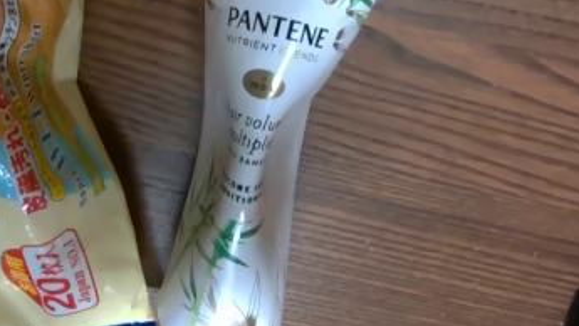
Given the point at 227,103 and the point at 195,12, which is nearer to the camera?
the point at 227,103

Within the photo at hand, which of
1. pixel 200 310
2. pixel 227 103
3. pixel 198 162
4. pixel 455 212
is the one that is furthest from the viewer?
pixel 455 212

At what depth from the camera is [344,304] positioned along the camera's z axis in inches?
10.05

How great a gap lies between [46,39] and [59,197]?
5.3cm

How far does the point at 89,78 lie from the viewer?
0.651ft

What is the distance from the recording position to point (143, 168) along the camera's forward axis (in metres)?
0.217

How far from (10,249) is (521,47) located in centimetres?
19.9

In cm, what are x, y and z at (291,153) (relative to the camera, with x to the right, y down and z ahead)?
(0.0, -0.3, 19.0)

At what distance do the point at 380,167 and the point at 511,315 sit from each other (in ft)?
0.346

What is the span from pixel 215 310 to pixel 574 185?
0.162 m

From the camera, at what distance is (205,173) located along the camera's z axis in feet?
0.641

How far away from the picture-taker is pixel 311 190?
0.751 feet

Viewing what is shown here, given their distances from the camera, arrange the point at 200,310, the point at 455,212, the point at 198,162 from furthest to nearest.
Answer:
the point at 455,212, the point at 198,162, the point at 200,310

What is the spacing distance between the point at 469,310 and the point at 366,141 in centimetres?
10.3

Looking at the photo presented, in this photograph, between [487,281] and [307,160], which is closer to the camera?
[307,160]

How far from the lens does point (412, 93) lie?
8.42 inches

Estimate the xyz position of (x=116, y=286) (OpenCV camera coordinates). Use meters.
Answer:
(-0.067, 0.047, 0.210)

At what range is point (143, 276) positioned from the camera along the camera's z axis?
22.2 centimetres

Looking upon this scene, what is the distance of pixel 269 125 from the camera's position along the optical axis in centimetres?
15.8

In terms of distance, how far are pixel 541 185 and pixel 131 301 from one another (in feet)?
0.581

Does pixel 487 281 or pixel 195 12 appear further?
pixel 487 281

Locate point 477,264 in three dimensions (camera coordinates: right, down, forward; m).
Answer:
(0.084, 0.045, 0.252)

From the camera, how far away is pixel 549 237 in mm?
250
